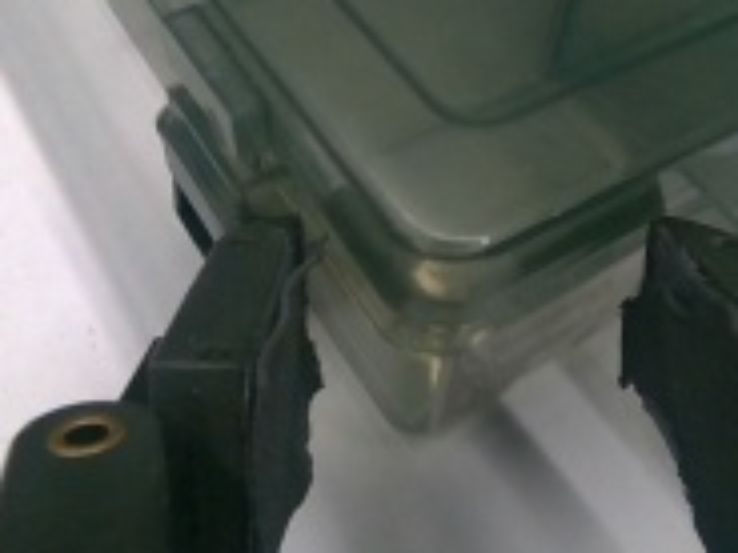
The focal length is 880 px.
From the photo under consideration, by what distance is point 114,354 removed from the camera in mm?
130

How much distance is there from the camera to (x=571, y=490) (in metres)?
0.12

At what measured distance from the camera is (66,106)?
157 mm

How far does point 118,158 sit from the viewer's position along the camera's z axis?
5.93 inches

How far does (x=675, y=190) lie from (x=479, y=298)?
2.3cm

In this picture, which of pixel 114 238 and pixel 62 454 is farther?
pixel 114 238

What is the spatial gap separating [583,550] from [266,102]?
0.234 ft

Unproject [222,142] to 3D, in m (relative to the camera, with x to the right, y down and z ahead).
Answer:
(-0.016, -0.015, 0.095)

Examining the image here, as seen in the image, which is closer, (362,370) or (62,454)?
(62,454)

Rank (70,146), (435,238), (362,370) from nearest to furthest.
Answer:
(435,238), (362,370), (70,146)

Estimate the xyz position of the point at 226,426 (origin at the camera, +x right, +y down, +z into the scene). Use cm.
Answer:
(-1.1, 1.1, 6.8)

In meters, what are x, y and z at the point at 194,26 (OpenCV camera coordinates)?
(-0.021, -0.030, 0.102)

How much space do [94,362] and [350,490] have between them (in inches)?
1.66

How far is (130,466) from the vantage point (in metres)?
0.06

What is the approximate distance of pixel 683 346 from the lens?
81mm

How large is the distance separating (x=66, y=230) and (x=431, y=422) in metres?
0.07

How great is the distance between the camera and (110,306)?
134 millimetres

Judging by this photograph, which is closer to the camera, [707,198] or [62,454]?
[62,454]

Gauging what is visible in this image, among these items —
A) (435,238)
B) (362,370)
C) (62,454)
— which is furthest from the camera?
(362,370)

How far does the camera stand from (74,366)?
0.13 meters

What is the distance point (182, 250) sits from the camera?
0.460ft

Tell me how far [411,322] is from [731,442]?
3.2cm
